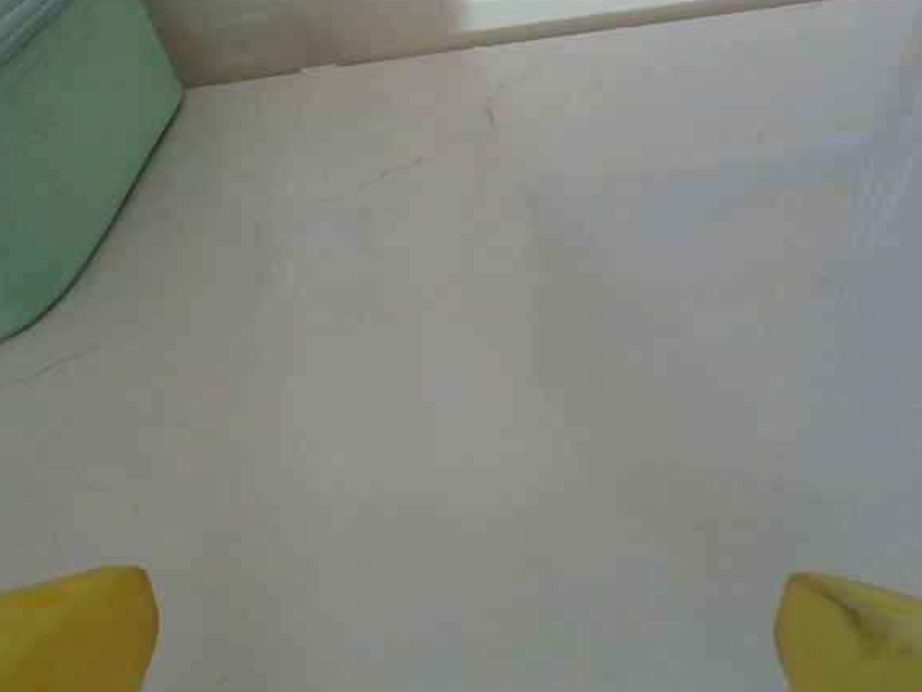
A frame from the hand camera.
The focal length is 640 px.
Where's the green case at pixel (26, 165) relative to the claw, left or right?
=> Left
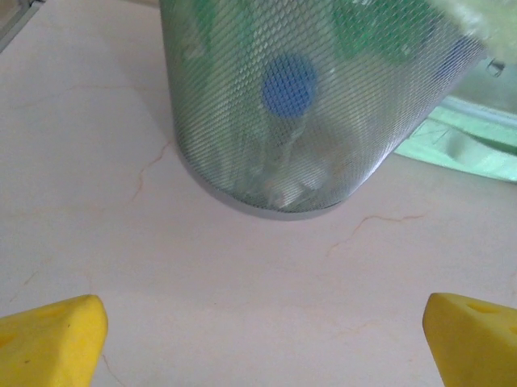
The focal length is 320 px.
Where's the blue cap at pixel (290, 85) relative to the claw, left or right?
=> Right
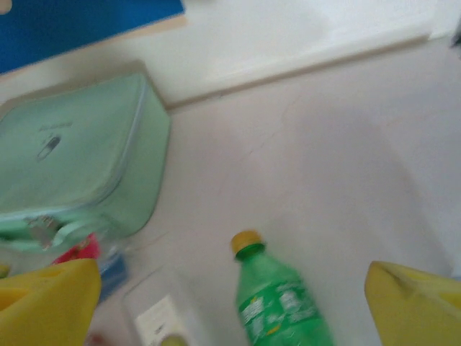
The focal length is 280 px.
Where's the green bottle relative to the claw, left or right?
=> Right
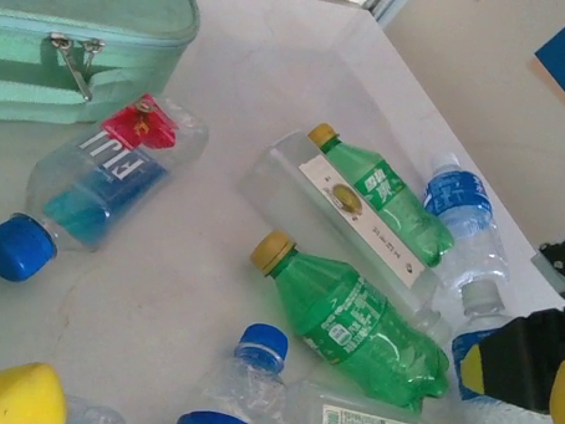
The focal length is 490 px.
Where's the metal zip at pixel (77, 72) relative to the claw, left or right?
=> Left
